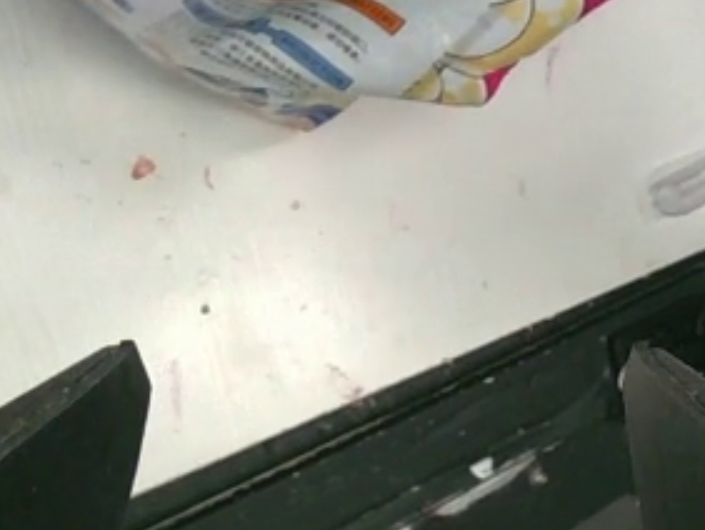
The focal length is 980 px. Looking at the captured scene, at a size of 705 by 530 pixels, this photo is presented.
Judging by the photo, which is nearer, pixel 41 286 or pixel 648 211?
pixel 41 286

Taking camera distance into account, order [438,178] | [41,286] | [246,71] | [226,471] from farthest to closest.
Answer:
1. [438,178]
2. [226,471]
3. [41,286]
4. [246,71]

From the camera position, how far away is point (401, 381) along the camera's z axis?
0.581 m

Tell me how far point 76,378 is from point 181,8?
237 millimetres

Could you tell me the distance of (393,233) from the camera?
57.2 centimetres

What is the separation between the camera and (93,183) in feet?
1.615

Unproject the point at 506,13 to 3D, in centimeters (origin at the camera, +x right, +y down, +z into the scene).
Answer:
(5.2, -8.5, 32.9)

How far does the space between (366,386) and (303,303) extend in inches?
2.49

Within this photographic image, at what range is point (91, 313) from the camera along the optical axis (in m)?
0.494

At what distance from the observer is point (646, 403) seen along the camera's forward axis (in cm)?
13.9

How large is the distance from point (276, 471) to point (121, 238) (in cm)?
15.3

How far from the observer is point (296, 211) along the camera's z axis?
54.3cm

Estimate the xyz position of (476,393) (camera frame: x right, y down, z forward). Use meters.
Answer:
(0.077, 0.080, 0.605)

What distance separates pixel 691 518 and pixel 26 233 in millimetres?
416

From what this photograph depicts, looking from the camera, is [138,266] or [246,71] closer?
[246,71]

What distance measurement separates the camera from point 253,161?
0.530 meters

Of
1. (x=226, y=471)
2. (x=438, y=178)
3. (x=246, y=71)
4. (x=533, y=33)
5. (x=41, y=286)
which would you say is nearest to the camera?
(x=533, y=33)

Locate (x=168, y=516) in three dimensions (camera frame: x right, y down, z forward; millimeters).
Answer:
(-95, 130, 518)

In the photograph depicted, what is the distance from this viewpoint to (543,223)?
0.623 meters

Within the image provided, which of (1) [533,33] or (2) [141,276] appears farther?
(2) [141,276]

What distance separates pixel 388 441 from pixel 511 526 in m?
0.109

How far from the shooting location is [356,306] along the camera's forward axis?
0.562 meters
